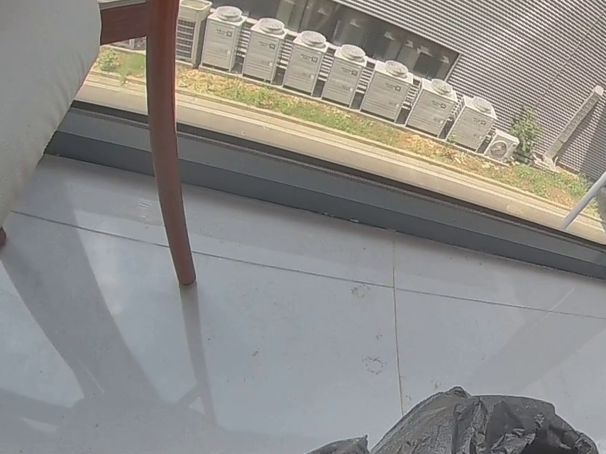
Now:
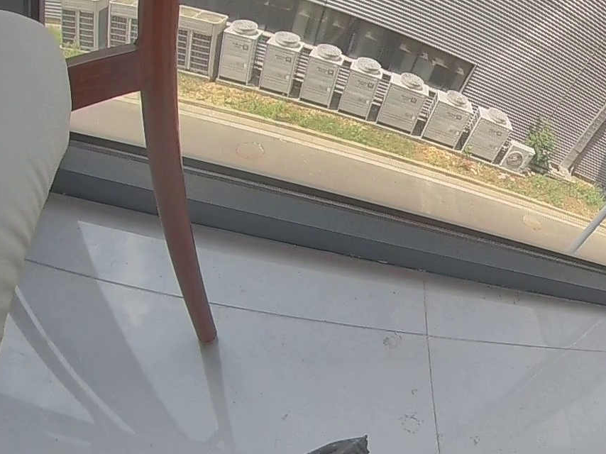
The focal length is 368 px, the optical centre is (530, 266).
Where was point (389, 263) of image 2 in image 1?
[360, 222]
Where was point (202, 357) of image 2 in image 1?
[181, 297]
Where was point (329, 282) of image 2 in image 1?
[303, 237]
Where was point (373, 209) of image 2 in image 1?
[347, 172]
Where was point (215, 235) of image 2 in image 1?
[195, 191]
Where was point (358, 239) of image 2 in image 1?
[332, 198]
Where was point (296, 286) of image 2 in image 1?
[272, 239]
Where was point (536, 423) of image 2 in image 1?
[498, 374]
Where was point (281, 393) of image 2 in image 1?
[253, 333]
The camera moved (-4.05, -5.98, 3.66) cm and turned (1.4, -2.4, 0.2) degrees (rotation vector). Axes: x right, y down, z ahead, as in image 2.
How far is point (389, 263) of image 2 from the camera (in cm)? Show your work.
In image 1: (360, 222)
Lens distortion: too large to triangulate
Depth by eye ~ 63.3 cm
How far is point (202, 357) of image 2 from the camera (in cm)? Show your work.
In image 1: (181, 297)
Lens distortion: too large to triangulate
Depth by eye ~ 36.6 cm
